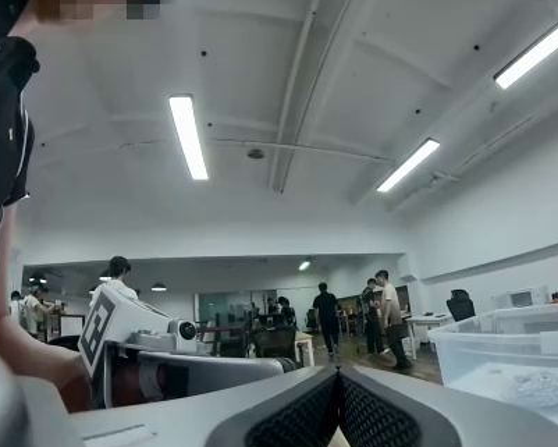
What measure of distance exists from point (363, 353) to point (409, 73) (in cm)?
481.5

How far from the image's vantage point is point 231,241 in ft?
11.89

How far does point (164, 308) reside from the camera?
626.7 centimetres

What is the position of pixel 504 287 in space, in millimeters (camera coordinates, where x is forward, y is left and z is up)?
(1860, -3301, -850)

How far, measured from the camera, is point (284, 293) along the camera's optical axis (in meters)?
5.54

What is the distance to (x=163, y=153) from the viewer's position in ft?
10.60

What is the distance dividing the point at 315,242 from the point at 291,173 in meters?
1.30

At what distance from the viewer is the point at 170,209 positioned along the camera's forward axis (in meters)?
3.68

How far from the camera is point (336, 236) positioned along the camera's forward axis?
3920 millimetres

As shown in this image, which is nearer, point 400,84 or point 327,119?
point 400,84

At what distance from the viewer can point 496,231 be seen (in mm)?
2074

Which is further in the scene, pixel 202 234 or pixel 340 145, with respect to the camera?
pixel 202 234

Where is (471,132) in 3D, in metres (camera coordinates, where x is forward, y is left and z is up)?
(2.152, -2.617, 1.468)

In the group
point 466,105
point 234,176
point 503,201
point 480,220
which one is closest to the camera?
point 466,105

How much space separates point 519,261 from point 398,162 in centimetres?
239.2

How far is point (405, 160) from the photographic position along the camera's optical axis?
2.31 m

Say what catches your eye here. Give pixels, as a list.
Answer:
- basket [555, 337]

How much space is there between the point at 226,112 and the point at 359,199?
2.78 metres
